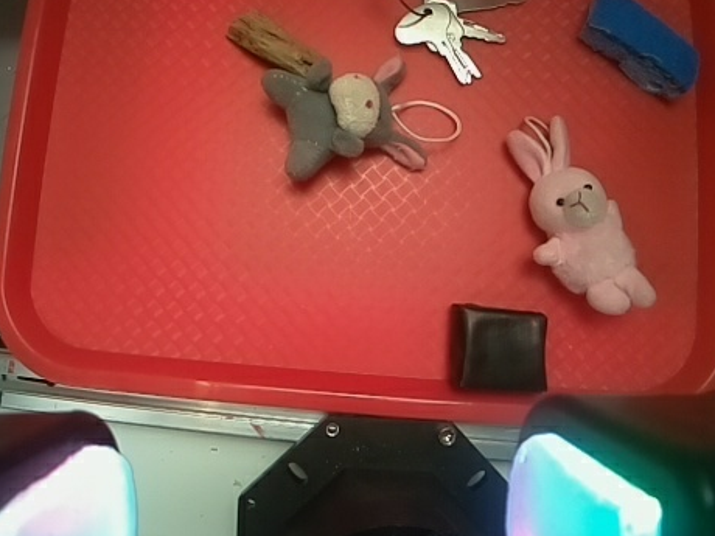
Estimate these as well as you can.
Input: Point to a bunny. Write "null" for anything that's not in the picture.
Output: 580,216
